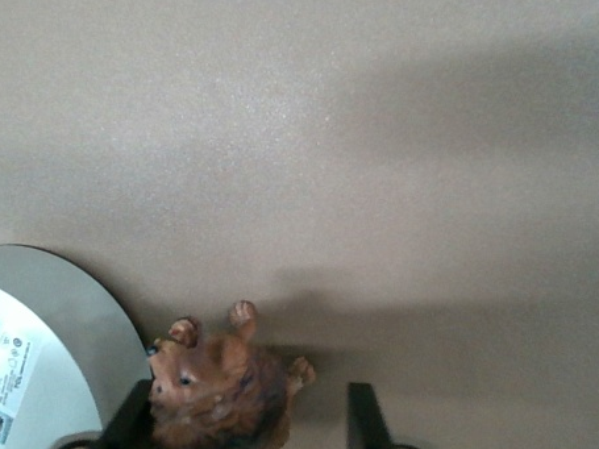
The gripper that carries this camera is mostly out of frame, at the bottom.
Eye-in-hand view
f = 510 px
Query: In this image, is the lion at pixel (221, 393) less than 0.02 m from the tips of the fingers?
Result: no
